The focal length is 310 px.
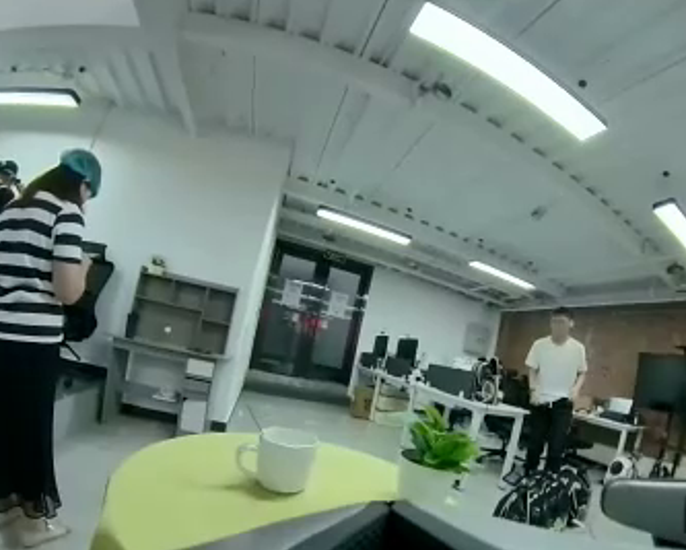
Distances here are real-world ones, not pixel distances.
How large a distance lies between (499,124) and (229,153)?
2.406 meters

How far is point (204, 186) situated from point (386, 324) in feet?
10.452

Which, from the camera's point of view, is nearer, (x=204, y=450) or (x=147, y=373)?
(x=204, y=450)

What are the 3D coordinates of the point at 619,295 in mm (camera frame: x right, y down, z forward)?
(3922, 119, 3501)

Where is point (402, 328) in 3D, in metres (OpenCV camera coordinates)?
(0.950, 0.841, 4.835)

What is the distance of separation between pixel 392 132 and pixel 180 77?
1753mm

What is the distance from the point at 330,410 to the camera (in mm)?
4080

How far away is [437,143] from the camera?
8.588 ft

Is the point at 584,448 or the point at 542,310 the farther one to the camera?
the point at 542,310

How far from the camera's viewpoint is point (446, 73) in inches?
75.04

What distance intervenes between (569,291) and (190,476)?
18.477ft

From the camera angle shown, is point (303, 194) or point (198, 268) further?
point (303, 194)

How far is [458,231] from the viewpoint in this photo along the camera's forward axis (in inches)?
159.05

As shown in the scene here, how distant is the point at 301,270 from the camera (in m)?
5.062

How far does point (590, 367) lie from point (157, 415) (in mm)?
5413

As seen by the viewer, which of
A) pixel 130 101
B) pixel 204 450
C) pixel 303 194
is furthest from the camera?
pixel 303 194

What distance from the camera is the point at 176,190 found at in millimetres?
2803

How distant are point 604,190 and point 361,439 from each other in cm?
348.6

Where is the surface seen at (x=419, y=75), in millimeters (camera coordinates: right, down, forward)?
(486, -1394, 2000)

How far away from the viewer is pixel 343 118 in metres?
2.662

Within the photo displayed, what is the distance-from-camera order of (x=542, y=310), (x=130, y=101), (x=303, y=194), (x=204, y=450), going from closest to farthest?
(x=204, y=450), (x=130, y=101), (x=303, y=194), (x=542, y=310)

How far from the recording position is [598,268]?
3543 mm

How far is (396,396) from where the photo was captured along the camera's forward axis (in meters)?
3.980
